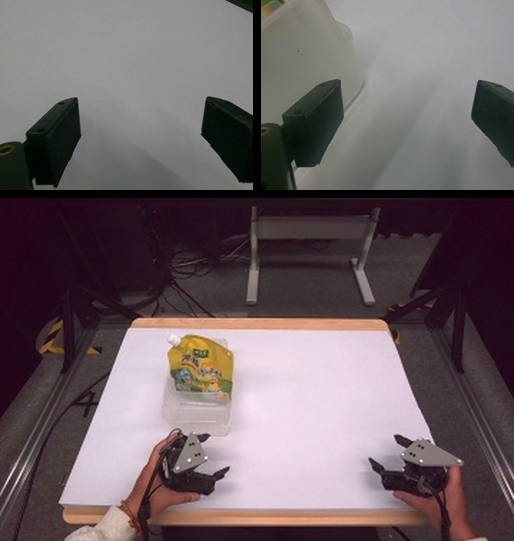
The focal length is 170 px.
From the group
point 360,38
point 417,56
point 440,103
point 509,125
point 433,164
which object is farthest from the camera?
point 360,38

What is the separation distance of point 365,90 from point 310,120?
0.08m

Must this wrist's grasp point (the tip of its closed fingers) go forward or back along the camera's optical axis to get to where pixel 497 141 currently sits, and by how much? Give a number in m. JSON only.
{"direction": "back", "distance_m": 0.029}

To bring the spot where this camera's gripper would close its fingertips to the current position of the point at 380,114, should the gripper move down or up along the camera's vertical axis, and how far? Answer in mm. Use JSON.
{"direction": "down", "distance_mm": 21}

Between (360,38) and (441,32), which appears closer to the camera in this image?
(441,32)

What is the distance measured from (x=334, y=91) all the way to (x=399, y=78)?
7.6 centimetres

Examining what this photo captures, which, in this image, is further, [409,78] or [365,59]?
[365,59]

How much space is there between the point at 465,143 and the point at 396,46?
11.6 cm

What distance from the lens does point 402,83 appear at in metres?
0.15

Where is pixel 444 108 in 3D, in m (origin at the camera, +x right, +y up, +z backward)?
(0.044, -0.010, -0.130)

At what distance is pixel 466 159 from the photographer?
0.11m

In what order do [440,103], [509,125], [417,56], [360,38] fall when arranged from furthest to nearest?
[360,38]
[417,56]
[440,103]
[509,125]

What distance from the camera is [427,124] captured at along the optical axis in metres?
0.13

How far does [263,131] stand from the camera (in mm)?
71

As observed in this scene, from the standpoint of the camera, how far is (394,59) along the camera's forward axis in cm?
17.1

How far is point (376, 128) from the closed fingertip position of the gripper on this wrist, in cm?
4.5

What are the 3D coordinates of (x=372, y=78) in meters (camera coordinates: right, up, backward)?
(-0.014, 0.015, -0.163)

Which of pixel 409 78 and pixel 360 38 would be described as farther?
pixel 360 38

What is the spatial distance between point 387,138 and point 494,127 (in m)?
0.07

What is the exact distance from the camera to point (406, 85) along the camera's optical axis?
150mm

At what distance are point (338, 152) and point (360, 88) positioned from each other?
0.182ft

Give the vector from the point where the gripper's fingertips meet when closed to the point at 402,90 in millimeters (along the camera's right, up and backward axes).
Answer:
(3, -1, -41)

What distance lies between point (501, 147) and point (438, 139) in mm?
47

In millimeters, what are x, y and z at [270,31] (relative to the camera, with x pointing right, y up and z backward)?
(-48, 26, -72)

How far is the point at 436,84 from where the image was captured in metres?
0.14

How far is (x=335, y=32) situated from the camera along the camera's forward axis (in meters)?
0.10

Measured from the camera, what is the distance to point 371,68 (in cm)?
17.0
